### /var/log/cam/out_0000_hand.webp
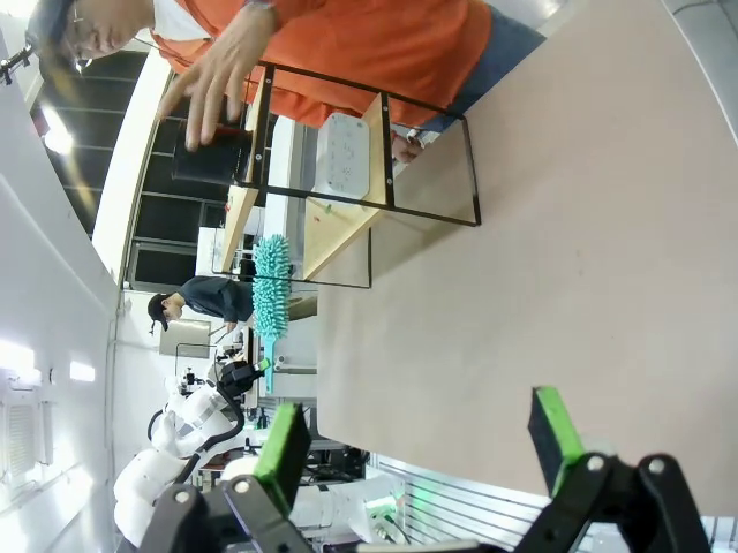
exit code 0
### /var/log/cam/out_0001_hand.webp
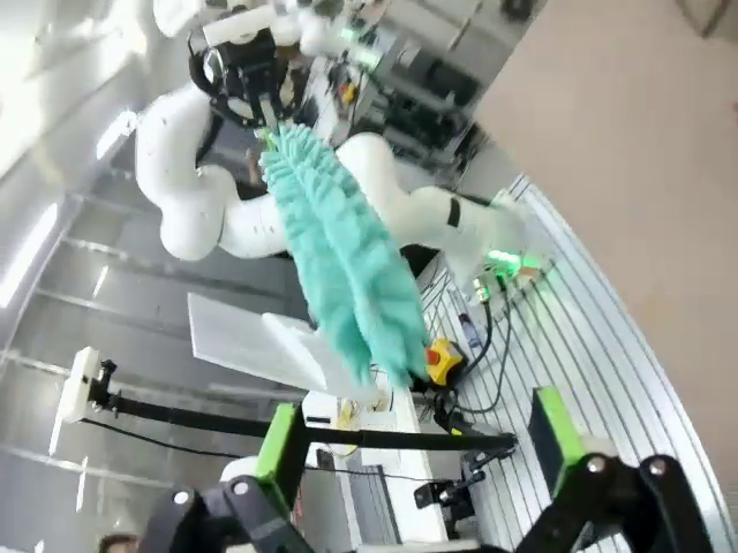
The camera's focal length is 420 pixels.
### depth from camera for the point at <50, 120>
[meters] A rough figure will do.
2.0 meters

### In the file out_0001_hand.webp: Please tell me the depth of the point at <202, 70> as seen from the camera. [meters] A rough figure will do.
0.5 meters

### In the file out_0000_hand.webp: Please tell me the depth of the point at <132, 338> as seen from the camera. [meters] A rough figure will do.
4.8 meters

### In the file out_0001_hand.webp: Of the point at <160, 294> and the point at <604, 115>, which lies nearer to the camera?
The point at <604, 115>

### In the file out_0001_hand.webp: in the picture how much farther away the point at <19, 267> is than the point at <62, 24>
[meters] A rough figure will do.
0.5 meters

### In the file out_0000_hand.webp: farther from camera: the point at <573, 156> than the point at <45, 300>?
Nope

